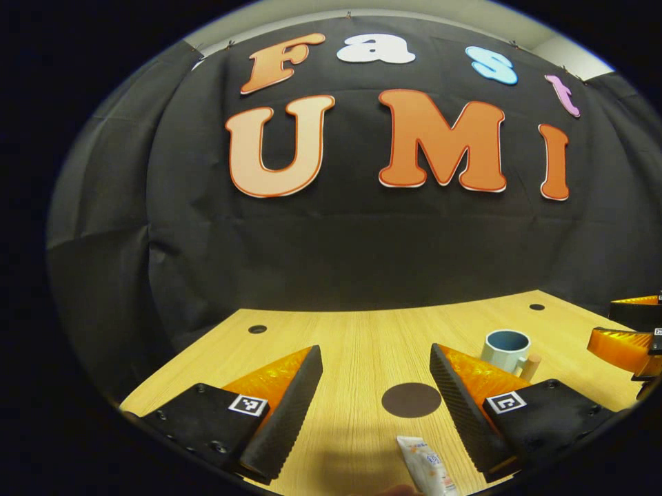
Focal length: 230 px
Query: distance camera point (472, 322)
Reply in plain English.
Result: Maybe 15.5 inches.
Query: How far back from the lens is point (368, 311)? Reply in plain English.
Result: It's about 21.1 inches away.
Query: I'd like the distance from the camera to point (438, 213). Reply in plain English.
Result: About 19.6 inches.
